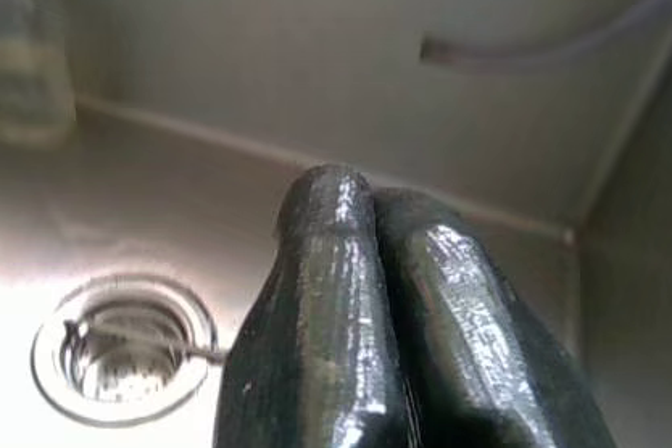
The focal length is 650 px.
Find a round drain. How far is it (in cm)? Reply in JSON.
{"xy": [115, 361], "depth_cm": 39.1}
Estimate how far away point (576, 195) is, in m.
0.452
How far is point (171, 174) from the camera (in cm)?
51.1
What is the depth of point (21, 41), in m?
0.470
